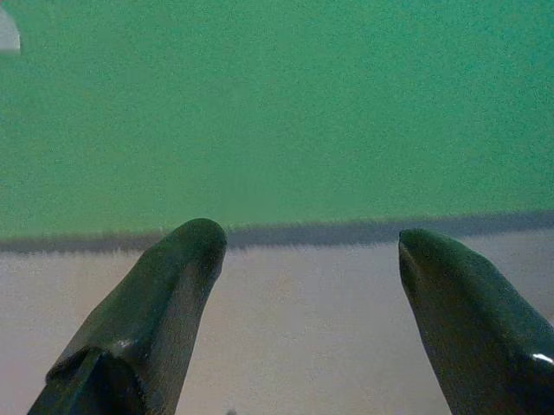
### Determine the distance from the point at (142,217) to the point at (446,306). Answer in centimeters.
Approximately 15.8 cm.

### How far from the camera would you say the point at (105,330) is? Answer in centimeters.
5.9 cm.

### How far from the camera would you say the point at (523,306) is? Answer in centimeters.
6.3 cm or so.

### Which of these two is further from the camera: the point at (142,217), the point at (497,281)?
The point at (142,217) sits farther back.

### I want to know how far the point at (461,285) is from the camera. Answer in centimeters.
7.1 cm.

